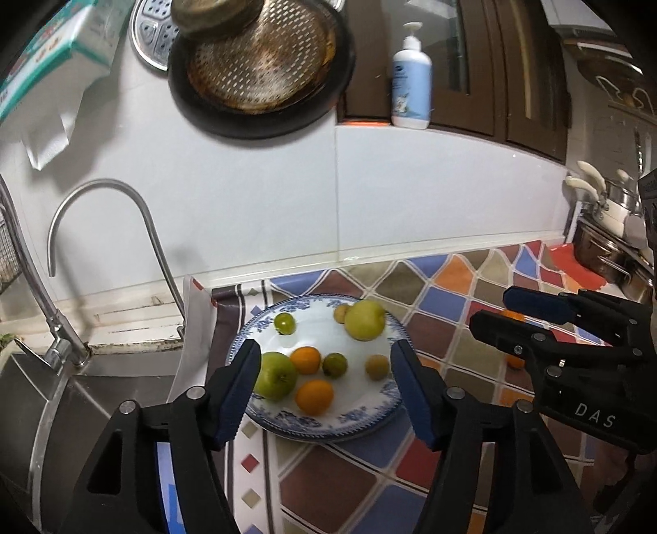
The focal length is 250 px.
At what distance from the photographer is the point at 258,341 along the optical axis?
307 millimetres

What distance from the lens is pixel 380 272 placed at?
0.39m

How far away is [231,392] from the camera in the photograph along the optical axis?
77mm

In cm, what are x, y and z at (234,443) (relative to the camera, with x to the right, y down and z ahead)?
(-9.0, 16.1, 19.8)

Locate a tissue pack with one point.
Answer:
(53,54)

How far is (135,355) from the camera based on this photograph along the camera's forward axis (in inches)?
12.02

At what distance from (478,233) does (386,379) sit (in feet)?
1.18

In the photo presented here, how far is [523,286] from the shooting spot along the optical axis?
1.269 feet

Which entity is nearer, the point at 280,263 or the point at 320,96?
the point at 320,96

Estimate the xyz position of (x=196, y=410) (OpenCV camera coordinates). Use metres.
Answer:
(-0.041, 0.041, 0.064)

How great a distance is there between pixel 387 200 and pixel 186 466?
379 mm

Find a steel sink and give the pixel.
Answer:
(49,411)

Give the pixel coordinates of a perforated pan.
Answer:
(263, 62)

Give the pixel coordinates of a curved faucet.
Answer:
(102, 183)

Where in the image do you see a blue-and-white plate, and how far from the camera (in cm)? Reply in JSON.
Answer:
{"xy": [357, 419], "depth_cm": 21.1}

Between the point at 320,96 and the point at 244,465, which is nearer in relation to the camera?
the point at 244,465

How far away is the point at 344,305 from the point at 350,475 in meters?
0.22

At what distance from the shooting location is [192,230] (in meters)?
0.32

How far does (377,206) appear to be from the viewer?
1.187ft

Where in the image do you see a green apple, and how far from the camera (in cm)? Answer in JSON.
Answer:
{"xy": [275, 376], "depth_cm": 22.6}

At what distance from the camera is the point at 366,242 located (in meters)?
0.39

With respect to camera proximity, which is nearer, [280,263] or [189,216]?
[189,216]

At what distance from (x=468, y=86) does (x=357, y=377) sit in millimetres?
555
